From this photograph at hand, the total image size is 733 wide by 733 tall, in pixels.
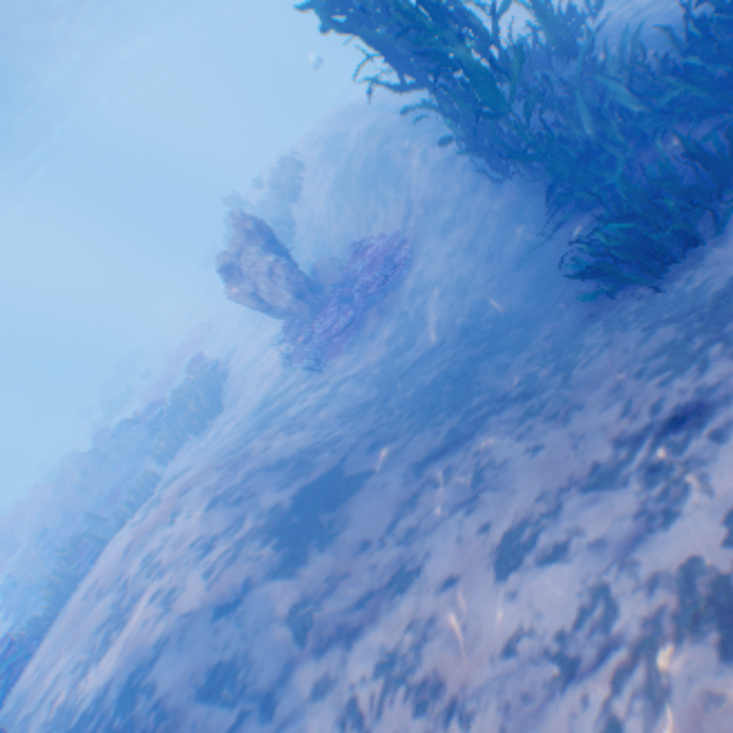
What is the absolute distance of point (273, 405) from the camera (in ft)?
46.6

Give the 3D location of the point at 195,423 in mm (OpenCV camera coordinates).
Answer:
(-4309, 1404, 19816)

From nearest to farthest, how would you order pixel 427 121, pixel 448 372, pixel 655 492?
1. pixel 655 492
2. pixel 448 372
3. pixel 427 121

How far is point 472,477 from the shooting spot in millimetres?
6039

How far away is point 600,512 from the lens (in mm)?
4462

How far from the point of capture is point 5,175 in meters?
47.4

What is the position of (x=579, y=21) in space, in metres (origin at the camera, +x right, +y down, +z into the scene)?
(3.51, -5.70, 10.97)

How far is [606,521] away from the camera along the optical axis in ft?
14.2

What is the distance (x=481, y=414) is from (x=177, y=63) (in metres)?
77.6

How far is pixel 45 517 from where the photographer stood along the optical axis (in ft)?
76.6

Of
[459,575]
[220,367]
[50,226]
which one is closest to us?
[459,575]

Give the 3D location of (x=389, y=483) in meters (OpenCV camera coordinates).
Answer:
(0.27, 1.10, 7.00)

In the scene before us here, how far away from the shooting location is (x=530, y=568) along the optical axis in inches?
183

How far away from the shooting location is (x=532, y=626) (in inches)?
169

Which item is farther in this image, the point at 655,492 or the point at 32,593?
the point at 32,593

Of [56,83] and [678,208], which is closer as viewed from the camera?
[678,208]

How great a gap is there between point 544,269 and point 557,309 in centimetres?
111

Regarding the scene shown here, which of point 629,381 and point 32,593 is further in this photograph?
point 32,593

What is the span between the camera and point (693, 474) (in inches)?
158

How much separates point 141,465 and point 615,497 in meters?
20.6

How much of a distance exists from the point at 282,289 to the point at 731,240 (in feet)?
32.1

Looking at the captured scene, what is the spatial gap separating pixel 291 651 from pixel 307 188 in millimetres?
16903

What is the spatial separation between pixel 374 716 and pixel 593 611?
1841mm
